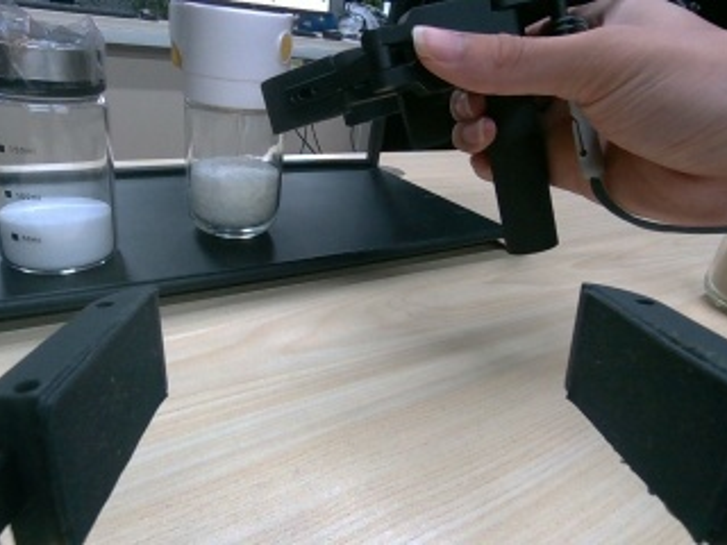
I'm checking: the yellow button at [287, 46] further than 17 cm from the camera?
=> Yes
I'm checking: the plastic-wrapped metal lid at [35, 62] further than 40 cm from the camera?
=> No
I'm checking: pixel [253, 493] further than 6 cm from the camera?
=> Yes
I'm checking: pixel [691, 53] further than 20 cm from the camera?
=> No
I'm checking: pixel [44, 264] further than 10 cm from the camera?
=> Yes
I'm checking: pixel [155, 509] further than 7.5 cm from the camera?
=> Yes
